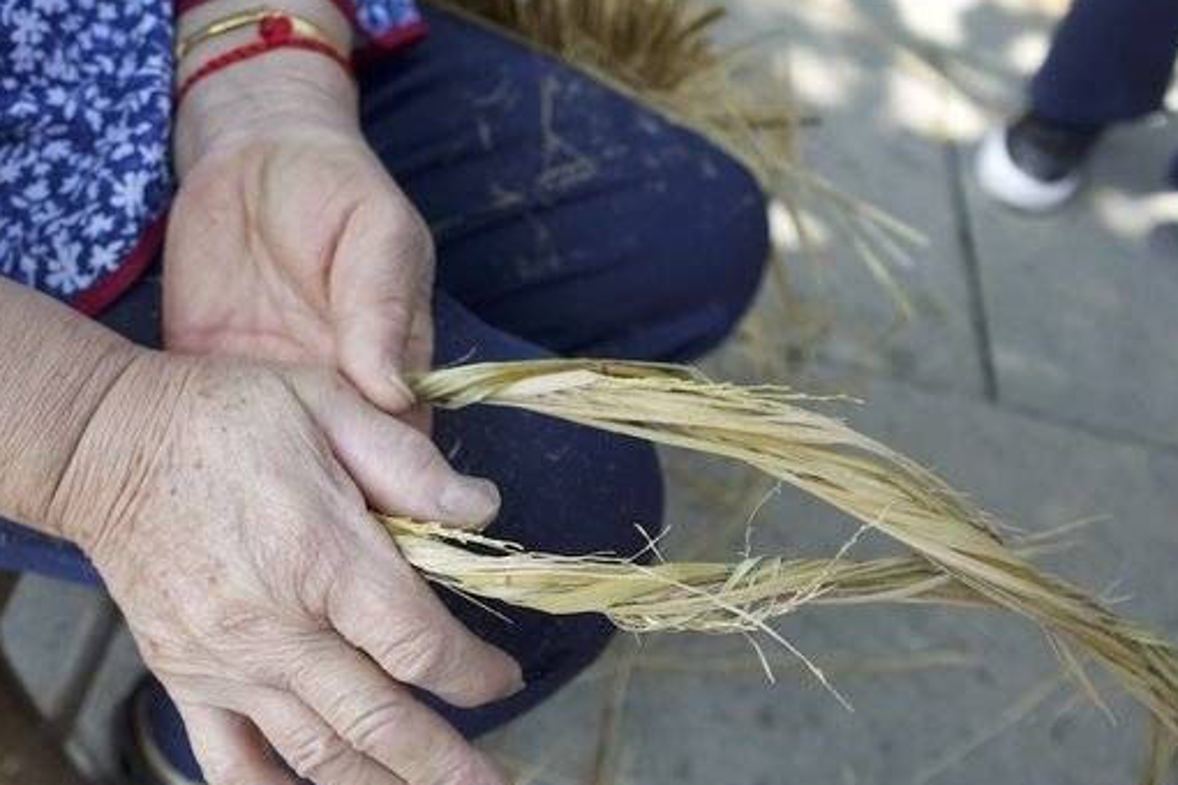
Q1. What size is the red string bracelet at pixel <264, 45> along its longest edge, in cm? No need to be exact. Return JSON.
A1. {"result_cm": 6}

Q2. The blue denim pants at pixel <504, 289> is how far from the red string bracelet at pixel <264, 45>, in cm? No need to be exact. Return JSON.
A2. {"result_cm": 15}

